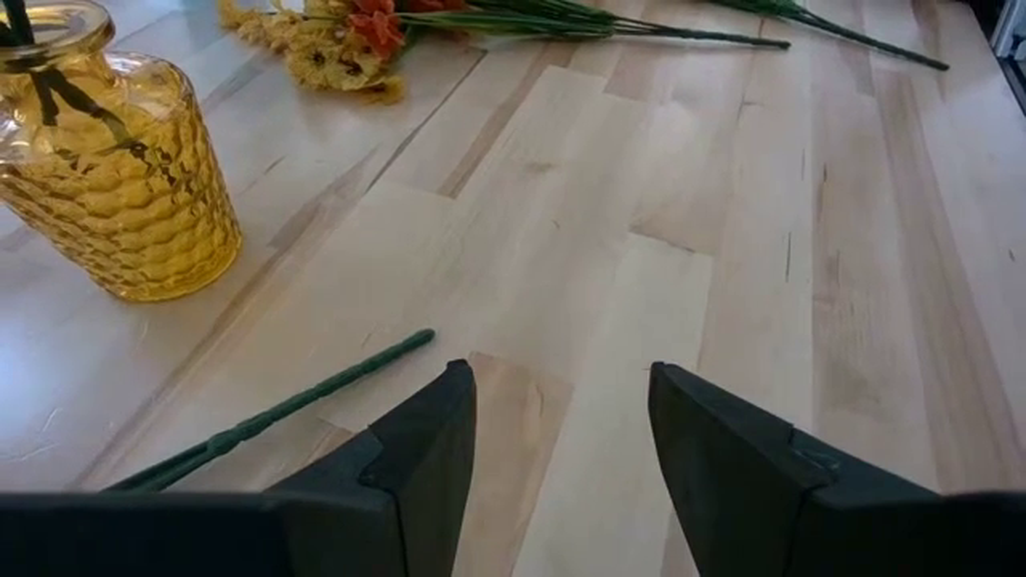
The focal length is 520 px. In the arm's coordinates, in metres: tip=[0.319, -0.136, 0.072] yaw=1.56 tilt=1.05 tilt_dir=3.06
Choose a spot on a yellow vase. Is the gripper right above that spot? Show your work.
Yellow vase: pixel (113, 183)
Where the gripper would land: (521, 507)
Error right in the picture ≈ -0.142 m
Error up in the picture ≈ 0.081 m
Picture right, in the arm's axes = (cos(yaw), sin(yaw)) = (cos(1.56), sin(1.56)) = (0.011, 1.000)
Picture up, in the arm's axes = (-sin(yaw), cos(yaw)) = (-1.000, 0.011)
Move = error right × picture right + error up × picture up = -0.142 × (0.011, 1.000) + 0.081 × (-1.000, 0.011) = (-0.083, -0.141) m
Goal = tip + move = (0.319, -0.136) + (-0.083, -0.141) = (0.236, -0.277) m
Length of the move = √((-0.083)² + (-0.141)²) = 0.164 m
Lined up (within 0.02 m)? 0.164 ≥ 0.02, so no
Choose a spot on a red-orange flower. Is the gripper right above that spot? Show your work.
Red-orange flower: pixel (375, 26)
Where the gripper would land: (521, 507)
Error right in the picture ≈ -0.093 m
Error up in the picture ≈ 0.278 m
Picture right, in the arm's axes = (cos(yaw), sin(yaw)) = (cos(1.56), sin(1.56)) = (0.011, 1.000)
Picture up, in the arm's axes = (-sin(yaw), cos(yaw)) = (-1.000, 0.011)
Move = error right × picture right + error up × picture up = -0.093 × (0.011, 1.000) + 0.278 × (-1.000, 0.011) = (-0.279, -0.090) m
Goal = tip + move = (0.319, -0.136) + (-0.279, -0.090) = (0.040, -0.226) m
Length of the move = √((-0.279)² + (-0.090)²) = 0.293 m
Lined up (within 0.02 m)? 0.293 ≥ 0.02, so no
